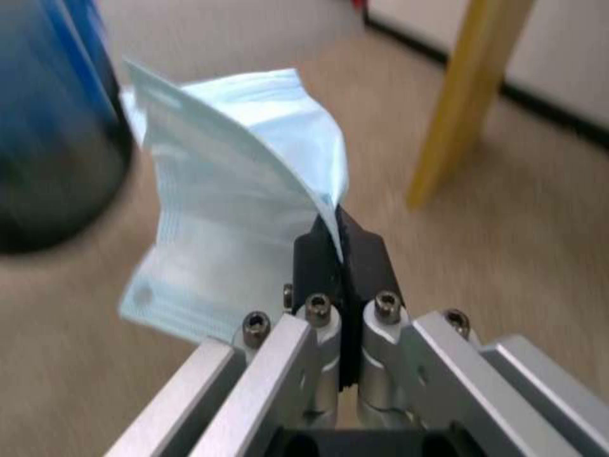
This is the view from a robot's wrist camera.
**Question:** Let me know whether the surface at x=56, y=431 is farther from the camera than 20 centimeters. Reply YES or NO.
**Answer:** YES

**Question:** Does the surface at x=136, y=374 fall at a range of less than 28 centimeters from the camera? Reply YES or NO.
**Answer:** NO

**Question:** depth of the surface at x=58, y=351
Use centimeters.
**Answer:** 39.0

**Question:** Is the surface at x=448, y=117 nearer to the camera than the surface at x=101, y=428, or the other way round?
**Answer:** surface at x=101, y=428

